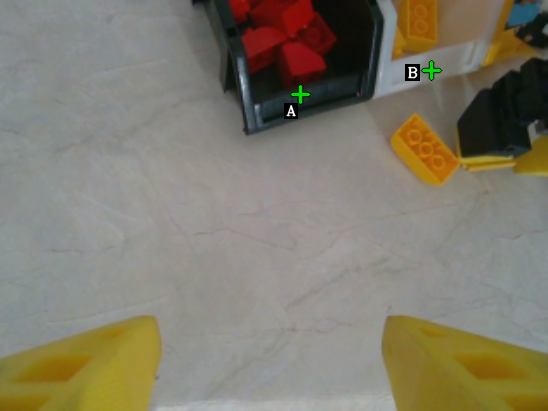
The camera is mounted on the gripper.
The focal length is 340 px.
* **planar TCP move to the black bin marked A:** right by 2.5 cm / up by 3.5 cm
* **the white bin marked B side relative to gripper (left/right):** right
